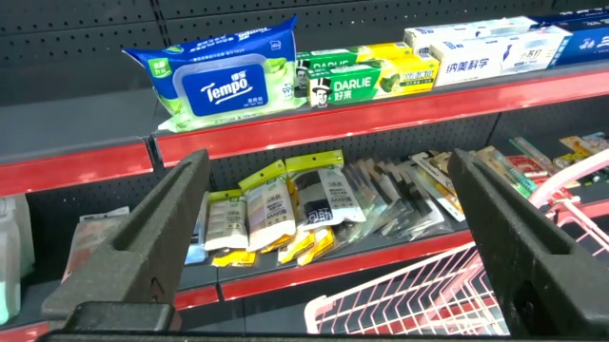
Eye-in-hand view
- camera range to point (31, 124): 433 mm
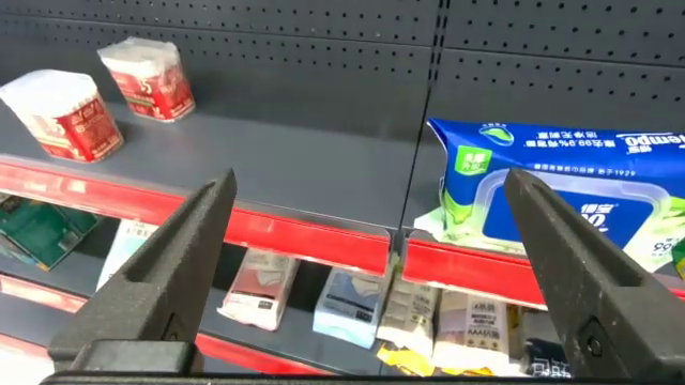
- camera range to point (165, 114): 449 mm
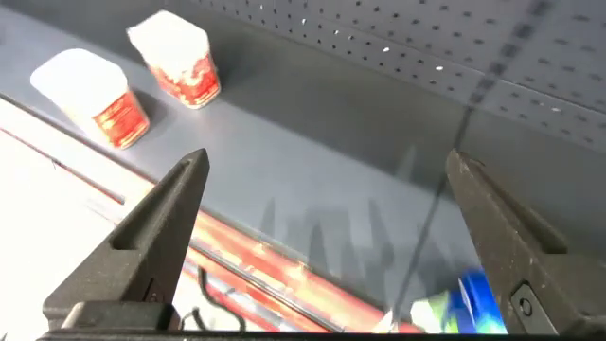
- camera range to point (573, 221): 326 mm
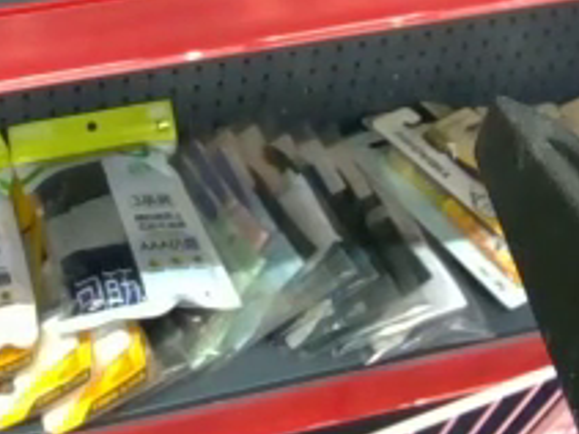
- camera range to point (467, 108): 992 mm
